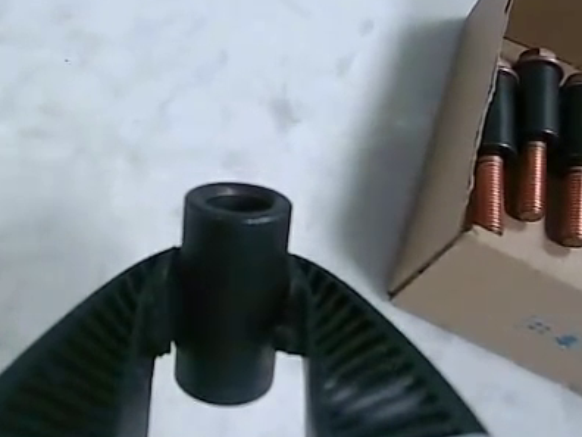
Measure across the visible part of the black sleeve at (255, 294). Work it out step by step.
Physical size: about 2.4 cm
Opposite edges: (172, 294), (303, 294)
Apparent size = 303 - 172 = 131 px
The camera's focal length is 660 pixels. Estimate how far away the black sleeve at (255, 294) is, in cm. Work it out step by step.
Depth = focal length * physical size / apparent size = 660 * 2.4 / 131 = 12.1 cm
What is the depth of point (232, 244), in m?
0.115
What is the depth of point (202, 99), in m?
0.241
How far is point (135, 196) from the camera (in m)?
0.217
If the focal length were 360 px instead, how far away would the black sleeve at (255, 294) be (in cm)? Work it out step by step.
Depth = focal length * physical size / apparent size = 360 * 2.4 / 131 = 6.6 cm
